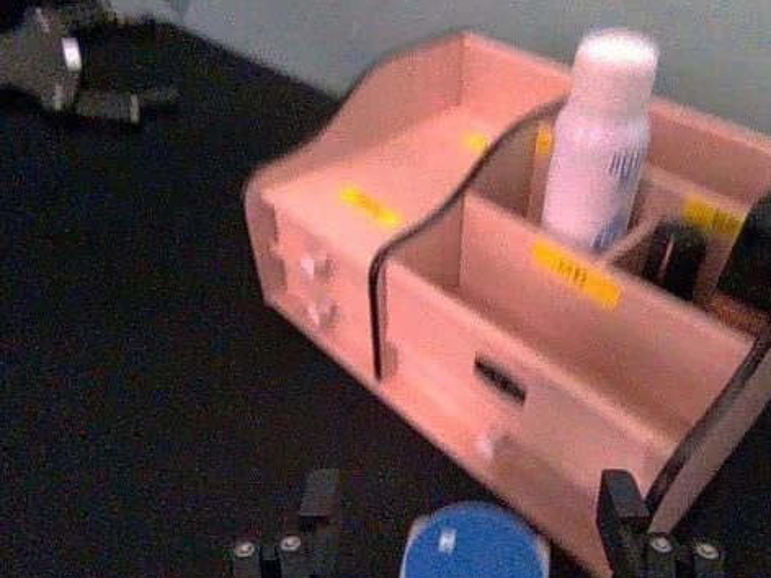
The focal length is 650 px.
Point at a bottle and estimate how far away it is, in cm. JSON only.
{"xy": [601, 131], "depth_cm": 28.2}
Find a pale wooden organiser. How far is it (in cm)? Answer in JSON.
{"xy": [533, 358], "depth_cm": 27.2}
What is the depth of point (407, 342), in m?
0.336
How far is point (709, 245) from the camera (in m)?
0.313
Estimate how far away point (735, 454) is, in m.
0.343
